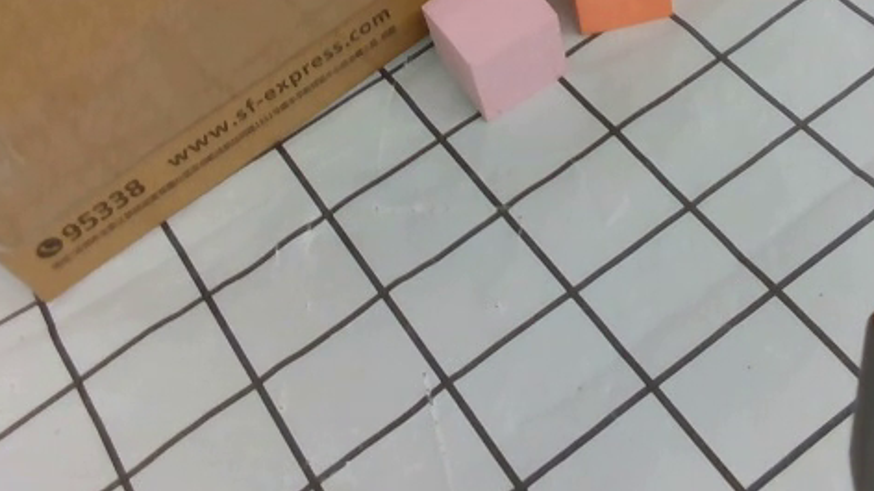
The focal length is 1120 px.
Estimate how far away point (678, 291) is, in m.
0.351
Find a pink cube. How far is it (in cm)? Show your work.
Pixel: (495, 30)
Edge pixels: (448, 69), (549, 4)
Span in the image = √((549 − 448)² + (69 − 4)²) = 120 px
Real span ≈ 4.4 cm
Depth = focal length × real span / span in the image = 1120 × 4.4 / 120 = 41.1 cm
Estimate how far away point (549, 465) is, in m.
0.326
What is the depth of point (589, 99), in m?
0.401
